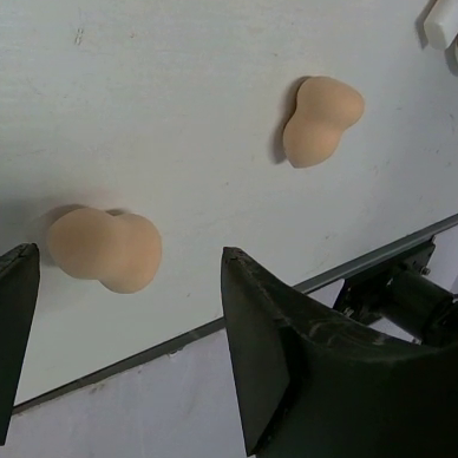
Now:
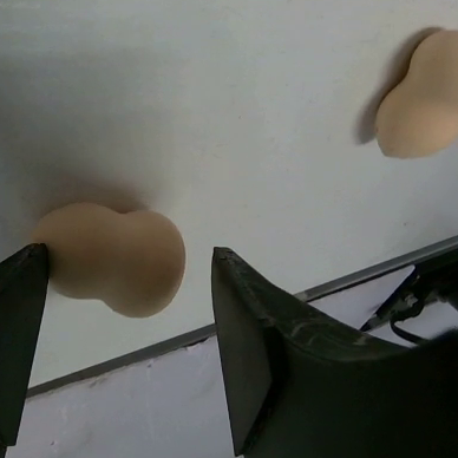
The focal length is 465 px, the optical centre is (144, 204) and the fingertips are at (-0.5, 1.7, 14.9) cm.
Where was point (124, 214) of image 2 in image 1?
[115, 216]
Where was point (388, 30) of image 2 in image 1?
[277, 78]
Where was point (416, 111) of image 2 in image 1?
[306, 130]
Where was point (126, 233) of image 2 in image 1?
[118, 228]
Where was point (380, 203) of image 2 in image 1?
[302, 216]
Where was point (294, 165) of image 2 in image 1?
[231, 180]
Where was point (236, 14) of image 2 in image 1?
[179, 68]
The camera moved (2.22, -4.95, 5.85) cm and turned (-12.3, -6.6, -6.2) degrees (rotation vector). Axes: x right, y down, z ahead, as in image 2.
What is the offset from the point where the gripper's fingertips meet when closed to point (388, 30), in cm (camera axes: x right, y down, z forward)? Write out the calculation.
Same point in image 1: (277, 78)
Lens distortion: small
Corrected for the turn = (277, 78) rotated by (12.3, 6.6, 6.2) degrees = (373, -25)
Disparity in y = -25 − 30 = -55 px
Pixels from centre = -25 − 204 = -229 px
Depth = (focal length × move down − pixels from centre × move ahead) ÷ disparity = (465 × (-4.95) − (-229) × 5.85) ÷ (-55) = (-2301.75 − (-1339.65)) ÷ (-55) = -962.1 ÷ (-55) = 17.5 cm
Right of the camera = (x − centre x) × depth ÷ focal length = (388 − 144) × 17.5 ÷ 465 = 9.2 cm
Down from the camera = (y − centre y) × depth ÷ focal length = (30 − 204) × 17.5 ÷ 465 = -6.5 cm
From the fingertips = (right, down, depth) − fingertips = (9.2, -6.5, 17.5) − (-0.5, 1.7, 14.9) = (9.7, -8.2, 2.6) cm
Between the fingers? no
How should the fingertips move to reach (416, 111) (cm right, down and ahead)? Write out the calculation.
Same point in image 1: (306, 130)
Lens distortion: small
Corrected for the turn = (306, 130) rotated by (12.3, 6.6, 6.2) degrees = (394, 39)
Disparity in y = 39 − 111 = -72 px
Pixels from centre = 39 − 204 = -165 px
Depth = (focal length × move down − pixels from centre × move ahead) ÷ disparity = (465 × (-4.95) − (-165) × 5.85) ÷ (-72) = (-2301.75 − (-965.25)) ÷ (-72) = -1336.5 ÷ (-72) = 18.6 cm
Right of the camera = (x − centre x) × depth ÷ focal length = (416 − 144) × 18.6 ÷ 465 = 10.9 cm
Down from the camera = (y − centre y) × depth ÷ focal length = (111 − 204) × 18.6 ÷ 465 = -3.7 cm
From the fingertips = (right, down, depth) − fingertips = (10.9, -3.7, 18.6) − (-0.5, 1.7, 14.9) = (11.4, -5.4, 3.7) cm
Between the fingers? no
